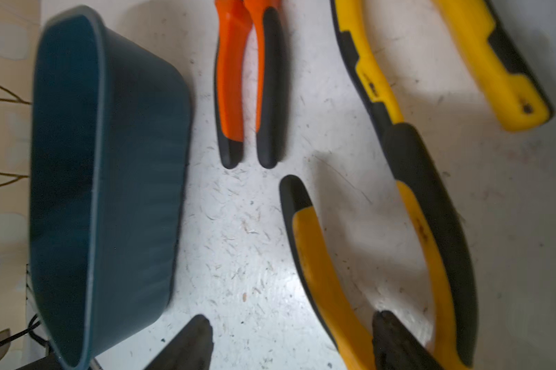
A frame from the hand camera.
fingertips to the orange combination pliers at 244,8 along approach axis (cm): 11.7
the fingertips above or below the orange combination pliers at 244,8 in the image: below
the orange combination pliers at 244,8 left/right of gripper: left
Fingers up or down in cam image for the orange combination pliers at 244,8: up
